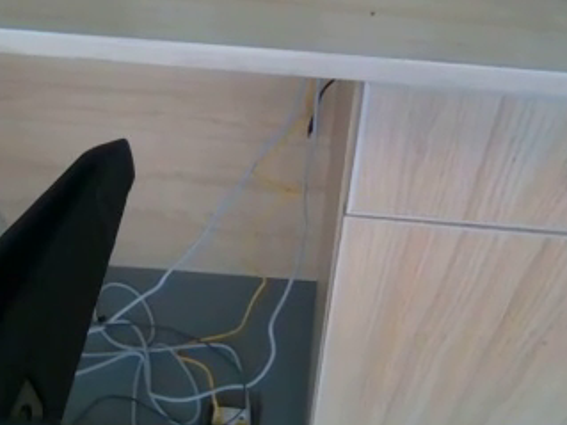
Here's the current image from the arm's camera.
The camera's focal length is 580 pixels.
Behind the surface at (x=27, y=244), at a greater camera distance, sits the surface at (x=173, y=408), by 106.2 cm.
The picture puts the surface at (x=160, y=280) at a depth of 132.5 cm.
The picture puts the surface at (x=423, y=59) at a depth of 34.4 cm.
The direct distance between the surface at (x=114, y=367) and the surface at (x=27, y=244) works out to 119.2 cm.
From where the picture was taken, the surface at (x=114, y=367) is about 121.2 cm away.
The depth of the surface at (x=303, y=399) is 116.0 cm.
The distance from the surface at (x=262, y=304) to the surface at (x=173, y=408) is 27.2 cm.
